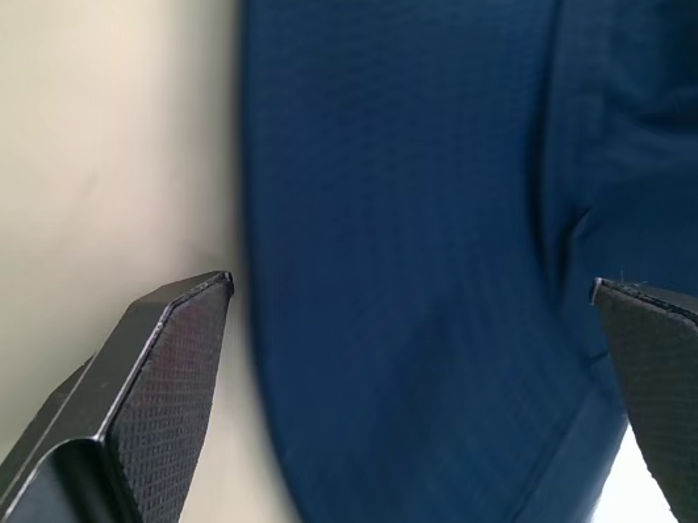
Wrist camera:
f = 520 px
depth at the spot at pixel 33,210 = 84 mm.
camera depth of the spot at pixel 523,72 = 152 mm.
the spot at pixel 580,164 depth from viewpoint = 186 mm.
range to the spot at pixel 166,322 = 71 mm.
